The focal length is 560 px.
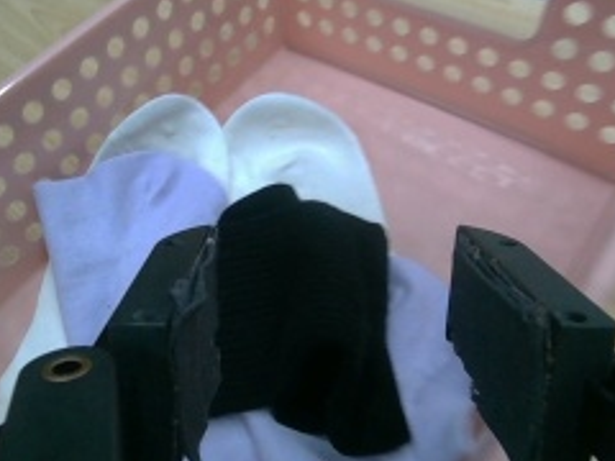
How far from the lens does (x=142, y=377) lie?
0.071m

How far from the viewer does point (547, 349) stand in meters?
0.073

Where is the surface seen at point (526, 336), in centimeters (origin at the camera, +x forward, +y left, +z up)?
(7.6, -3.0, -1.4)

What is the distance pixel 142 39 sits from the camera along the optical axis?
9.57 inches

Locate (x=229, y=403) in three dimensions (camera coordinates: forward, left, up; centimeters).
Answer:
(18.5, 2.6, -5.8)

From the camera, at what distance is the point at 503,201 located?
0.250m

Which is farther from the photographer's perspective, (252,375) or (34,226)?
(34,226)

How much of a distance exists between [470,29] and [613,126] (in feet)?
0.239

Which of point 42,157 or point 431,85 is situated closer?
point 42,157

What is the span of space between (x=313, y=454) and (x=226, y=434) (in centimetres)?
3.4

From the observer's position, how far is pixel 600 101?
0.758ft

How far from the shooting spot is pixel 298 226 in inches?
7.61

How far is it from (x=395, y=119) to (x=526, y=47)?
6.9cm

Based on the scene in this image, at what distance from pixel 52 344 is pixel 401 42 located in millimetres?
211

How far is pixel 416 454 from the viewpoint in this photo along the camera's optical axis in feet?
0.541

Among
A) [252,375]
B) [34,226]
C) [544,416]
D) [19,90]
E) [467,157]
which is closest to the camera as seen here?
[544,416]

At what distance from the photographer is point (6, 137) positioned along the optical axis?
0.692 feet
